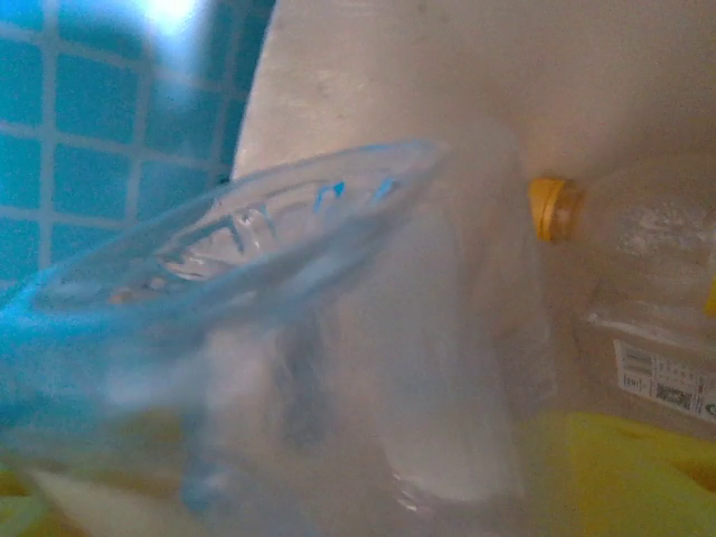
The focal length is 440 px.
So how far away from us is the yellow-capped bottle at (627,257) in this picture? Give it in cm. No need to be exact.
20 centimetres
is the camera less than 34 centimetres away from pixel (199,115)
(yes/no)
Yes
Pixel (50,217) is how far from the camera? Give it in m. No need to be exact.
0.20 metres
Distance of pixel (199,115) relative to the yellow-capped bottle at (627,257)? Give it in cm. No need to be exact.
21 centimetres
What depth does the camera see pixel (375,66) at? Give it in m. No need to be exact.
0.16 metres
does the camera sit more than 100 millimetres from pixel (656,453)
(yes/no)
No
